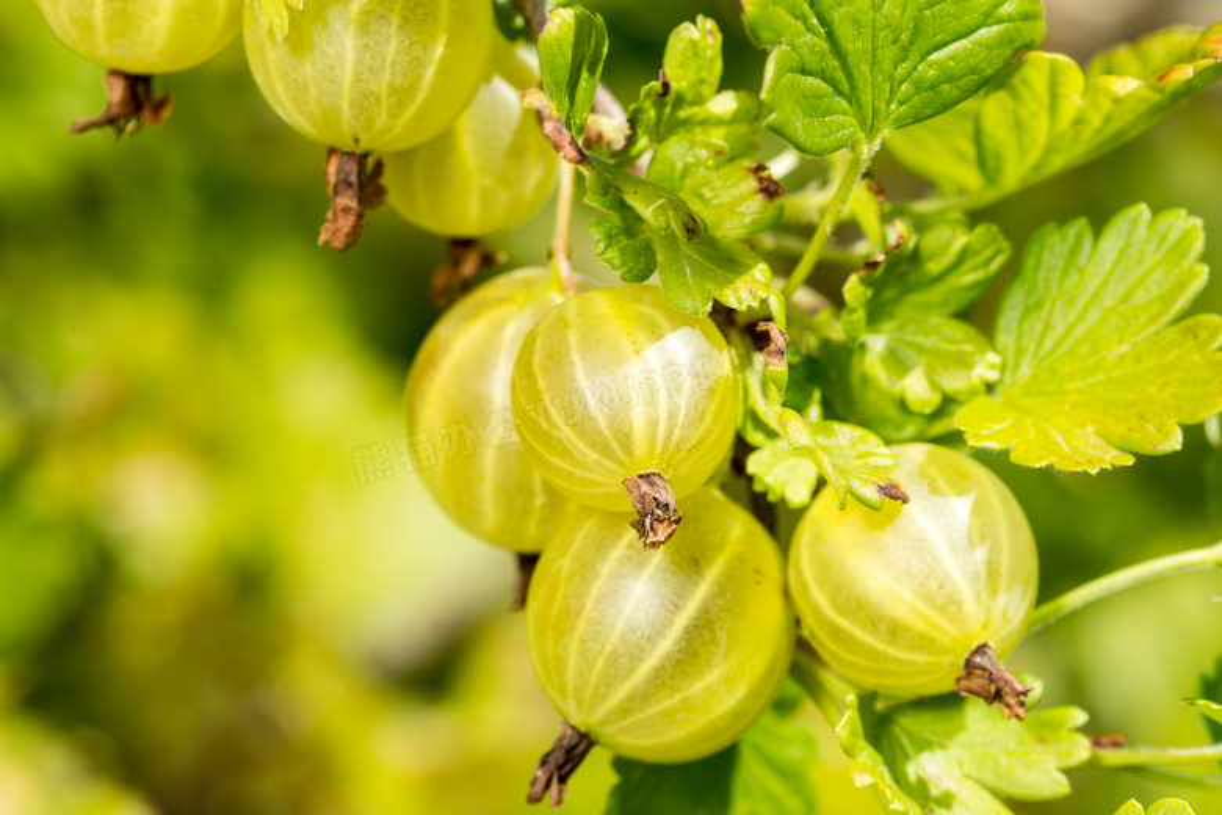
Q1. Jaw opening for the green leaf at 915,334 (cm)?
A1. 1.7 cm or so.

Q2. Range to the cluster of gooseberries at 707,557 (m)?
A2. 0.089 m.

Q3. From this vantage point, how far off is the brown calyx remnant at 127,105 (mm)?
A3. It's roughly 99 mm from the lens.

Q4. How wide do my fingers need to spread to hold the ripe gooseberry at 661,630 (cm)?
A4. About 1.8 cm across.

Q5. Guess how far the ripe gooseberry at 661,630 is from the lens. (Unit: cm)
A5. The ripe gooseberry at 661,630 sits about 8.9 cm away.

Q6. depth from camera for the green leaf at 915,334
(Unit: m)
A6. Approximately 0.096 m.

